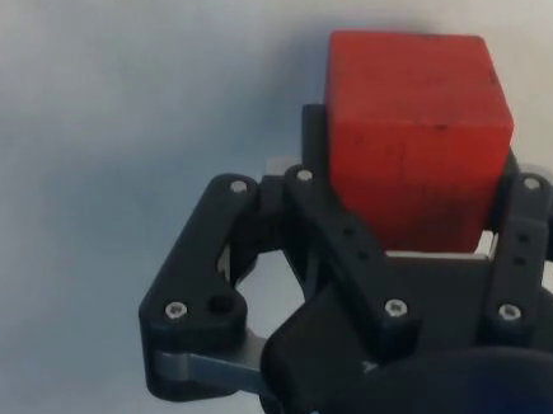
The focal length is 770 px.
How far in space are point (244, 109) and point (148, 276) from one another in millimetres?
103

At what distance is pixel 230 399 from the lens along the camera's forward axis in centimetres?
41.9

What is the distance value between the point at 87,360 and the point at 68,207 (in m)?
0.104

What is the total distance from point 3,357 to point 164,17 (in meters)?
0.215

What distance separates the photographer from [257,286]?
0.359 m

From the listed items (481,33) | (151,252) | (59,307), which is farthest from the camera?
(59,307)

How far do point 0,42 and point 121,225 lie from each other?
9.1 centimetres

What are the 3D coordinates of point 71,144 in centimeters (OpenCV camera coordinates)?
(-8.0, -2.4, 31.1)

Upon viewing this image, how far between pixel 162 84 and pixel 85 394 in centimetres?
20.3

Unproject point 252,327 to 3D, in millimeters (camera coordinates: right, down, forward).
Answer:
(-12, 59, 378)

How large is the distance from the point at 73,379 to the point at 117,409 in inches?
1.31

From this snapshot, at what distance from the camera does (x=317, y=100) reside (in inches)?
11.53

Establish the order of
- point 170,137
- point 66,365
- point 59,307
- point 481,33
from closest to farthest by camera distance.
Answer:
1. point 481,33
2. point 170,137
3. point 59,307
4. point 66,365

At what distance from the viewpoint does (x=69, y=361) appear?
40.0 cm

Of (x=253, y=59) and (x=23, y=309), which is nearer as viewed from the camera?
(x=253, y=59)

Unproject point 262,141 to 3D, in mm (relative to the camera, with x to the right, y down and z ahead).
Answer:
(-5, -26, 307)

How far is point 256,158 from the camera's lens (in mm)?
312

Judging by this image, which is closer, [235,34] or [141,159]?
[235,34]

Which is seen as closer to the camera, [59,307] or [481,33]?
[481,33]

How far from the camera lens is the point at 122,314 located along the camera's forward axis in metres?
0.376

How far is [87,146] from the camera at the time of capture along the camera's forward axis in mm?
311

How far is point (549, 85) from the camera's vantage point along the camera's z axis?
28.6cm

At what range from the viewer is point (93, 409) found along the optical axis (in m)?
0.428
